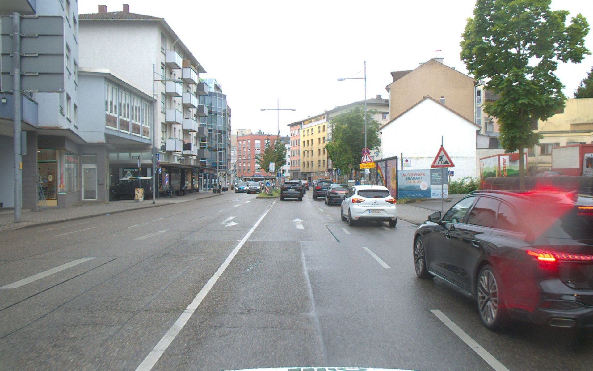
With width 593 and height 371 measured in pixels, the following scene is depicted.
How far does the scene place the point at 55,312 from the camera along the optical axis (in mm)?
5807

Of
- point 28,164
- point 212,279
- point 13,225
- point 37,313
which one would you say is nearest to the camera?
point 37,313

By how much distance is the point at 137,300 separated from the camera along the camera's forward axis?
21.2 ft

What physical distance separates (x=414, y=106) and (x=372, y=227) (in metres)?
40.8

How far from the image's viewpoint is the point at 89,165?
116ft

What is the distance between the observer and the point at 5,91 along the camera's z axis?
80.1 ft

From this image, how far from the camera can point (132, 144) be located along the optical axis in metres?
46.9

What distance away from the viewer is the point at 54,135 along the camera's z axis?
1044 inches

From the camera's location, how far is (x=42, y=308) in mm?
5958

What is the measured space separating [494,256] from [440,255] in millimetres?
1897

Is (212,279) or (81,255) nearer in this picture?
(212,279)

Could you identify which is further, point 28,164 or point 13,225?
point 28,164

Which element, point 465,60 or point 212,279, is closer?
point 212,279

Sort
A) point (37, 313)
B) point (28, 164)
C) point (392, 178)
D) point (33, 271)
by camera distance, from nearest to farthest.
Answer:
point (37, 313) → point (33, 271) → point (28, 164) → point (392, 178)

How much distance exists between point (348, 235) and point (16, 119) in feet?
46.4

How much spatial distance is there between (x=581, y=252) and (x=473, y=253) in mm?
1599

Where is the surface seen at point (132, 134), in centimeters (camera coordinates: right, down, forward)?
(-1407, -377, 4160)

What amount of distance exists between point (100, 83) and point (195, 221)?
20963mm

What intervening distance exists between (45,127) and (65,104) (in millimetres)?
2904

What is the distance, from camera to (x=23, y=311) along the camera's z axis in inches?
231

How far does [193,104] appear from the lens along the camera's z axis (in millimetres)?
58846

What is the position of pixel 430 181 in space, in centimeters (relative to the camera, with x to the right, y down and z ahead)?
(834, -7, 3218)

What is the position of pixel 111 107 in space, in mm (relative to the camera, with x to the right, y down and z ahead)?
(-13995, -5292, 36735)
